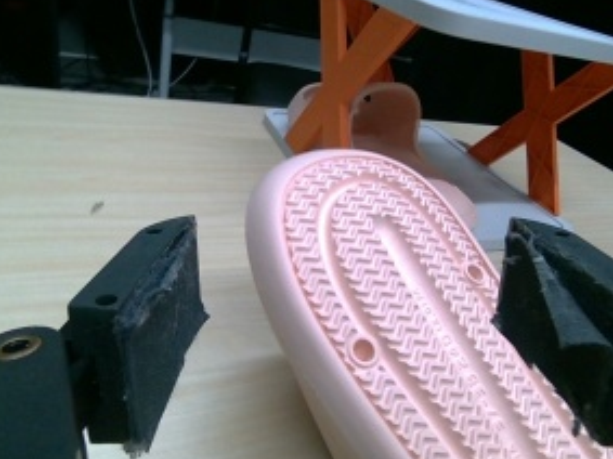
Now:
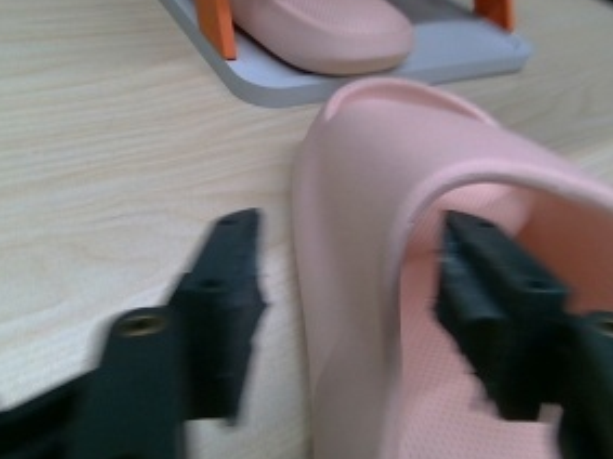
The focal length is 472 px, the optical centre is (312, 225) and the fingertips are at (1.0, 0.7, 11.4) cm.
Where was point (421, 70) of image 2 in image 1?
[481, 240]
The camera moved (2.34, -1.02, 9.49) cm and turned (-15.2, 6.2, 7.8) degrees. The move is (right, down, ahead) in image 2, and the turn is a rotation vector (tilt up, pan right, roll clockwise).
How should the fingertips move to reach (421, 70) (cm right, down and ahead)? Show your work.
In image 1: (481, 240)
Lens distortion: small
Corrected for the turn = (481, 240) rotated by (15.2, -6.2, -7.8) degrees = (422, 95)
Disparity in y = 95 − 70 = 25 px
Pixels from centre = 95 − 225 = -130 px
Depth = (focal length × move down − pixels from centre × move ahead) / disparity = (472 × (-1.02) − (-130) × 9.49) / 25 = (-481.44 − (-1233.7)) / 25 = 752.26 / 25 = 30.1 cm
Right of the camera = (x − centre x) × depth / focal length = (421 − 312) × 30.1 / 472 = 7.0 cm
Down from the camera = (y − centre y) × depth / focal length = (70 − 225) × 30.1 / 472 = -9.9 cm
Offset = (right, down, depth) − fingertips = (7.0, -9.9, 30.1) − (1.0, 0.7, 11.4) = (6.0, -10.6, 18.7) cm
Between the fingers? no
